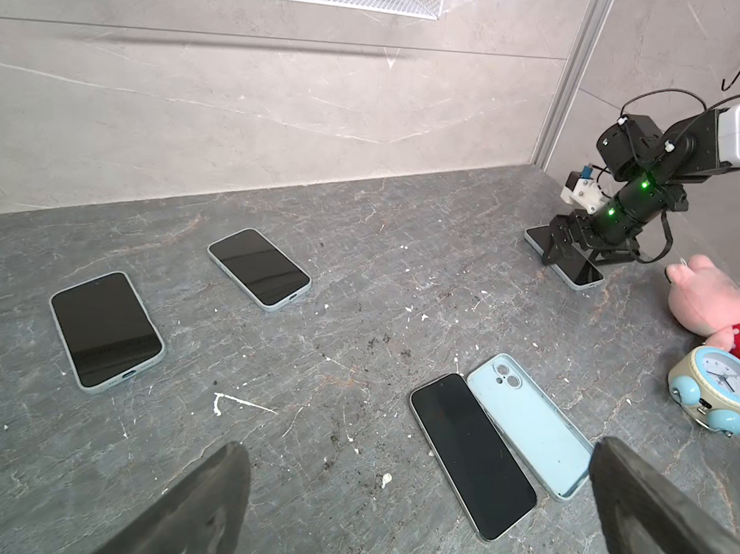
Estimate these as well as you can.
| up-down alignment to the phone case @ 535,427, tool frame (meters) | 0.242 down |
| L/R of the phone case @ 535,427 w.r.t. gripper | right |
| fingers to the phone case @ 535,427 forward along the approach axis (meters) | 0.216 |
